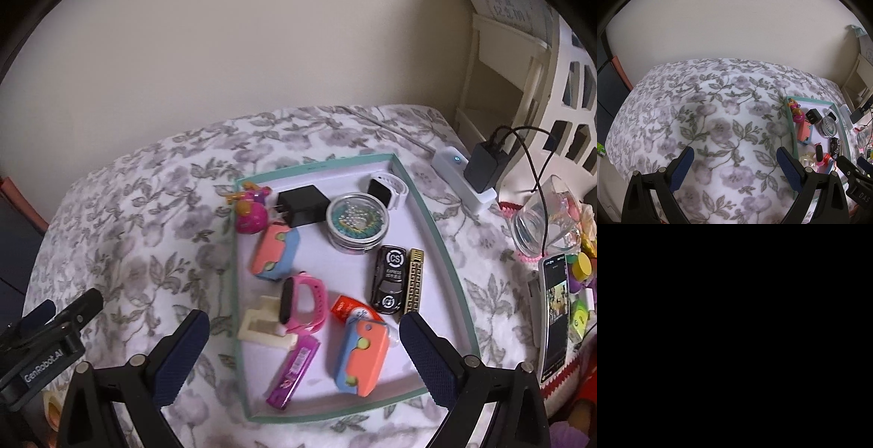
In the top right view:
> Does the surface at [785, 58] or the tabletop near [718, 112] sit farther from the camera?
surface at [785, 58]
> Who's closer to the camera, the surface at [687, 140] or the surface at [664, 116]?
surface at [687, 140]
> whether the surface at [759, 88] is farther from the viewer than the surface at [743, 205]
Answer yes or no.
Yes
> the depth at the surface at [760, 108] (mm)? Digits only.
306
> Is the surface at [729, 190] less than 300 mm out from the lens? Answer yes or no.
Yes
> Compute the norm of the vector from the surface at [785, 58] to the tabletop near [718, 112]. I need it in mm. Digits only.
416
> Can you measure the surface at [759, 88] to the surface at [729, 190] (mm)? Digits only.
318
